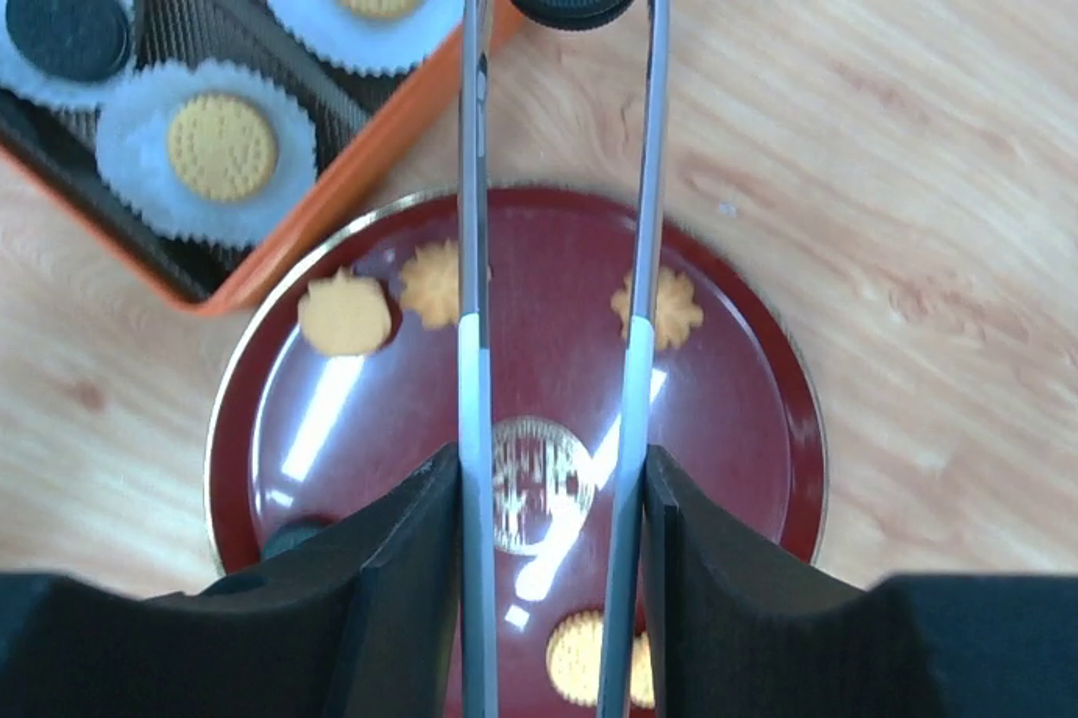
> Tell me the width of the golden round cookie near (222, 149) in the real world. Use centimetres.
~5 cm
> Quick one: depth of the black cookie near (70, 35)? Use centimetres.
~29 cm
